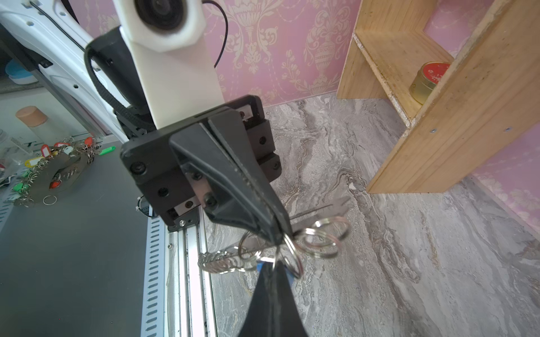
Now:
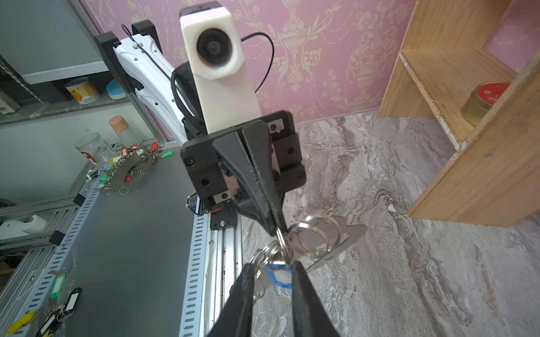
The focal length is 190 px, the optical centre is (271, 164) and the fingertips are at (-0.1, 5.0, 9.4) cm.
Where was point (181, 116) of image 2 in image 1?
[111, 108]
